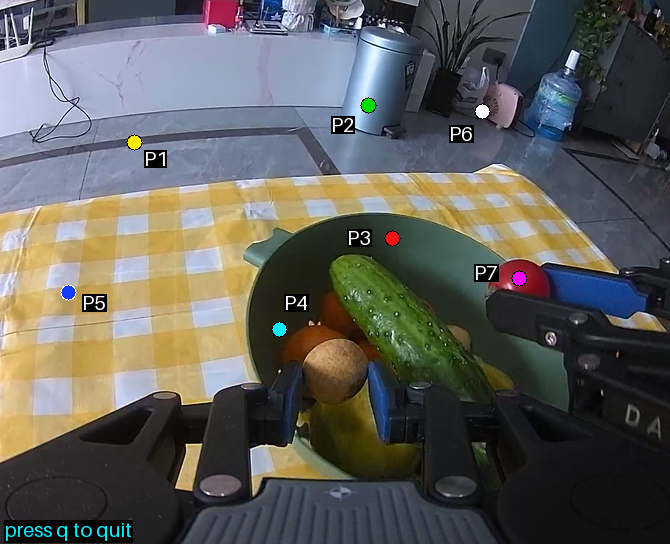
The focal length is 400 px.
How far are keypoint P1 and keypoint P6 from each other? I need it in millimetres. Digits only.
1715
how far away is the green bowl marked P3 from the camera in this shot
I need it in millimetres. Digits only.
289
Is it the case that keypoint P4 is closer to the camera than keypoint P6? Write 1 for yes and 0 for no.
1
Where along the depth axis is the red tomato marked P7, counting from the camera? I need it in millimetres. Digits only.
157
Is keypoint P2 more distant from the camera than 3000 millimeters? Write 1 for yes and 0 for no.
0
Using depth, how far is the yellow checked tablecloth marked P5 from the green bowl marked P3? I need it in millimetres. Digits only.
259
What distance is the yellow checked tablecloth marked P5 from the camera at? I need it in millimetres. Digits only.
271
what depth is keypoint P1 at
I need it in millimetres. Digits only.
1190
